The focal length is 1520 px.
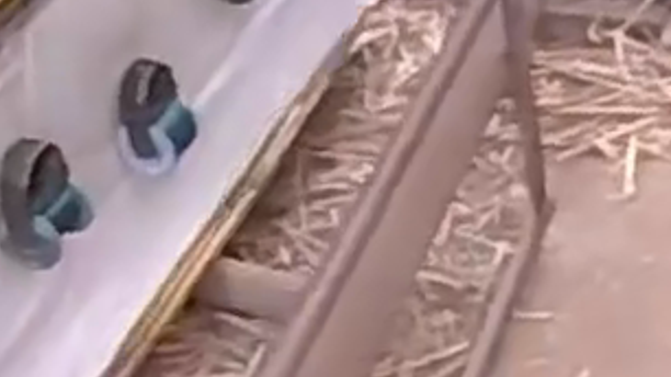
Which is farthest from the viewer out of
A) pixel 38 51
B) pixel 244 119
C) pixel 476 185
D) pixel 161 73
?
pixel 476 185

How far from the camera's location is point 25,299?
1029 millimetres

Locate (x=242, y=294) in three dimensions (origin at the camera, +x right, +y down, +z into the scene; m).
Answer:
(-0.111, 0.127, 1.825)

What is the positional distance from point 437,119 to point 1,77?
595mm

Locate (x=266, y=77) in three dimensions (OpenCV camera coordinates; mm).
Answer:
(-61, -98, 1361)

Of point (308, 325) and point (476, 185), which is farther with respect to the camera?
point (476, 185)

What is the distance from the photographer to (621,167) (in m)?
2.060

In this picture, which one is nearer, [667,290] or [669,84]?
[667,290]

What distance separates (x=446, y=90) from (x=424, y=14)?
3.399ft

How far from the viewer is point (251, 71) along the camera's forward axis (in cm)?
133.0

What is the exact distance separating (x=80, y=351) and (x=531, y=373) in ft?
2.399

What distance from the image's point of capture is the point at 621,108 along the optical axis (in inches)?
87.98

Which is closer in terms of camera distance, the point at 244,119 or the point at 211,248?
the point at 244,119

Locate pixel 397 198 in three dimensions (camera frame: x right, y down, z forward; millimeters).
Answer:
(55, 9, 1345)

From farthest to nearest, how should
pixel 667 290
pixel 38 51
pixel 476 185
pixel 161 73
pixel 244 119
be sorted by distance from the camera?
pixel 476 185, pixel 667 290, pixel 244 119, pixel 161 73, pixel 38 51

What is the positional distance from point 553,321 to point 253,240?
1.357 feet

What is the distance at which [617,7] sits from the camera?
7.741 ft

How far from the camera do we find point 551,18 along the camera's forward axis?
2380mm

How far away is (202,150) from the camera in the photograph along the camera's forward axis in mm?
1268

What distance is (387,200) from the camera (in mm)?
1316

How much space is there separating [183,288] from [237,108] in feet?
1.640

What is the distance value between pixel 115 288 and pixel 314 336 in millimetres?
157

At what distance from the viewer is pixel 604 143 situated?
2.129m
